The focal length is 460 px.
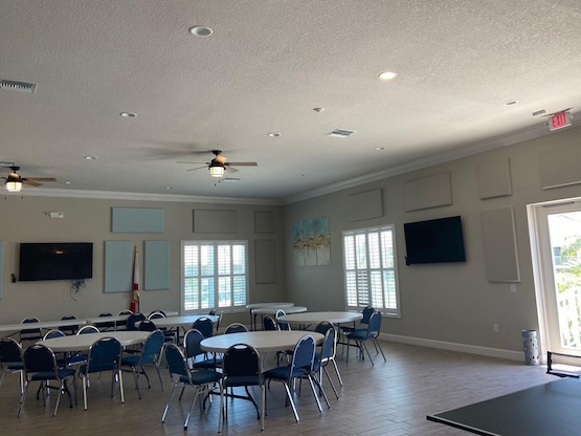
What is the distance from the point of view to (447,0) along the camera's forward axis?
3344 mm

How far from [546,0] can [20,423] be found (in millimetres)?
6392

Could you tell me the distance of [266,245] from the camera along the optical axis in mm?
12758

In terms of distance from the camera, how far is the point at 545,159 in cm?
658

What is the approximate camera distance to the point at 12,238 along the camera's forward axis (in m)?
9.93

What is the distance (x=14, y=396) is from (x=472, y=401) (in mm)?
5772

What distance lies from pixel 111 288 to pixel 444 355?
24.2ft

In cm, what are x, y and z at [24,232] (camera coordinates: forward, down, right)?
(1007, 30, -566)

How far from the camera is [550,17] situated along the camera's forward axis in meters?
3.62

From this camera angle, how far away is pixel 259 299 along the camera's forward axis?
12.5 metres

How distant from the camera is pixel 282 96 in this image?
5166 millimetres

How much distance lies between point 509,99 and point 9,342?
684 centimetres

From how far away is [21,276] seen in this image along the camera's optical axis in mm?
9830

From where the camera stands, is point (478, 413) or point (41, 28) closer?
point (478, 413)

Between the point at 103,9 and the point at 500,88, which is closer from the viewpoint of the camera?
the point at 103,9

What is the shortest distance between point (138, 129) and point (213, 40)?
2732mm

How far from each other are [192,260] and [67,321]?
3.34 m

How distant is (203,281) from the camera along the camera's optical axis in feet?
38.9

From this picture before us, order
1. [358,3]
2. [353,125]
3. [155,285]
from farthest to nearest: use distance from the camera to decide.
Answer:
1. [155,285]
2. [353,125]
3. [358,3]

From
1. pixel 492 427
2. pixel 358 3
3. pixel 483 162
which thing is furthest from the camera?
pixel 483 162

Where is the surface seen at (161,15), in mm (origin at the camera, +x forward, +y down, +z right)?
(3458, -1513, -960)

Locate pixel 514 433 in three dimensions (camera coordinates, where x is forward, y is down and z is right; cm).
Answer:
(224, 105, 109)

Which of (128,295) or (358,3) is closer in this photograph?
(358,3)
